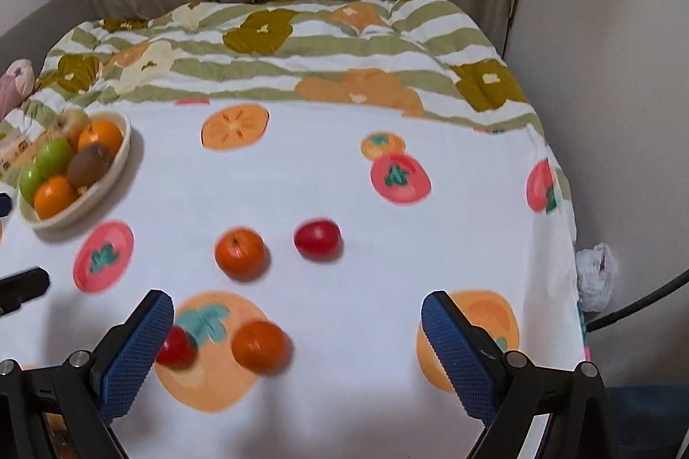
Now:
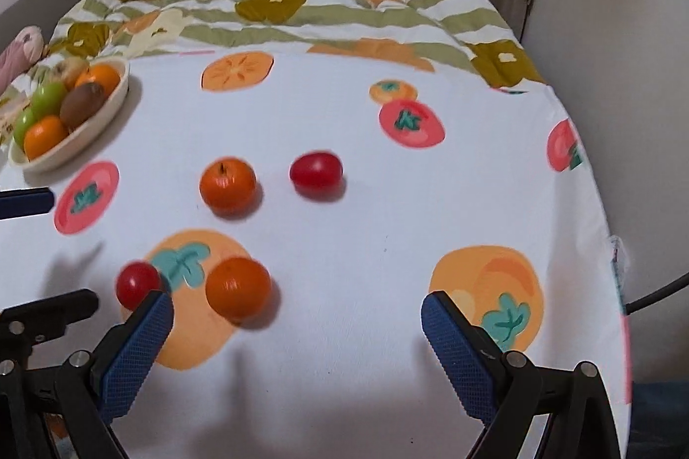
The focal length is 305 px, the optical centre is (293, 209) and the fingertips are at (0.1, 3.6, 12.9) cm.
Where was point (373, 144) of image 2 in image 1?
[366, 203]
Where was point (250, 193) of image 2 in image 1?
[260, 259]
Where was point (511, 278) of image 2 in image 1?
[490, 316]
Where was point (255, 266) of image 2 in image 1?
[272, 327]
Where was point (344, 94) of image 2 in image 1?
[337, 150]
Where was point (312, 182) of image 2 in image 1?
[314, 247]
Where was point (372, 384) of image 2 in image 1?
[375, 409]
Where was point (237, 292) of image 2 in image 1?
[259, 351]
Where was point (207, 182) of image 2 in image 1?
[222, 252]
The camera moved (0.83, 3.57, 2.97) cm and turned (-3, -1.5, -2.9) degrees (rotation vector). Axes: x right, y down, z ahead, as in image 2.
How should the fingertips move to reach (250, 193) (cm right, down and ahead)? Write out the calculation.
In image 1: (260, 259)
Lens distortion: small
Without the rotation = (260, 259) rotated by (3, 1.5, 2.9) degrees = (266, 241)
Parallax in y = 241 − 193 = 48 px
Pixels from centre = 241 − 209 = 32 px
Depth = (focal length × move down − pixels from centre × move ahead) ÷ parallax = (305 × 3.57 − 32 × 2.97) ÷ 48 = (1088.85 − 95.04) ÷ 48 = 993.81 ÷ 48 = 20.7 cm
Right of the camera = (x − centre x) × depth ÷ focal length = (250 − 293) × 20.7 ÷ 305 = -2.9 cm
Down from the camera = (y − centre y) × depth ÷ focal length = (193 − 209) × 20.7 ÷ 305 = -1.1 cm
From the fingertips = (right, down, depth) − fingertips = (-2.9, -1.1, 20.7) − (0.1, 3.6, 12.9) = (-3.0, -4.7, 7.8) cm
If I closed now, would that point be between the fingertips? no
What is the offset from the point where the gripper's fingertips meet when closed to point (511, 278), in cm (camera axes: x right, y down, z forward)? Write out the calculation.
In image 1: (490, 316)
Lens distortion: too large to triangulate
Depth by eye ≈ 16.1 cm
Right of the camera ≈ 14.5 cm
Down from the camera ≈ 4.6 cm
From the fingertips = (right, down, depth) − fingertips = (14.5, 4.6, 16.1) − (0.1, 3.6, 12.9) = (14.4, 1.0, 3.2) cm
If I closed now, would that point be between the fingertips? no
